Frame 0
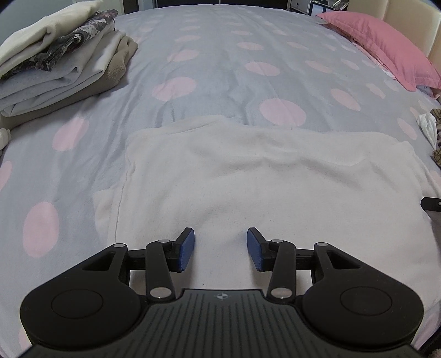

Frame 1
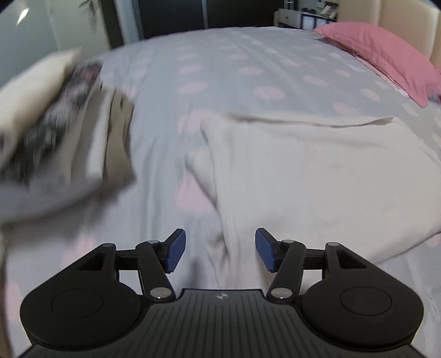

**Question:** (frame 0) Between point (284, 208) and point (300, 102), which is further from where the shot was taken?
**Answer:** point (300, 102)

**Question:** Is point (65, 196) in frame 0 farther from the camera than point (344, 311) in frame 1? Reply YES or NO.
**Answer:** YES.

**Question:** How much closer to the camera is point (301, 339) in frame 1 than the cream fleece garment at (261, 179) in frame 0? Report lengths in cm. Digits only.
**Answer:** 15.4

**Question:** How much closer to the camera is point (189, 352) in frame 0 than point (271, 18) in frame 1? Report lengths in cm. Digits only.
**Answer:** 161.7

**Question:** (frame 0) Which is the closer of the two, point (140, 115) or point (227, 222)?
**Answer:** point (227, 222)

